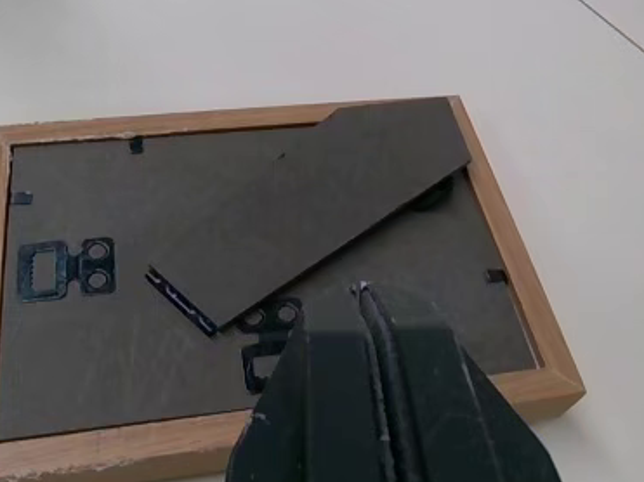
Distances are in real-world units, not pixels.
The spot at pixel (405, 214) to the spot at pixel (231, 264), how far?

Around 5.8 cm, point to point.

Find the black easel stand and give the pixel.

(318, 203)

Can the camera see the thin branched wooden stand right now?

no

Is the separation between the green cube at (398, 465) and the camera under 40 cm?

This image doesn't seem to have a green cube in it.

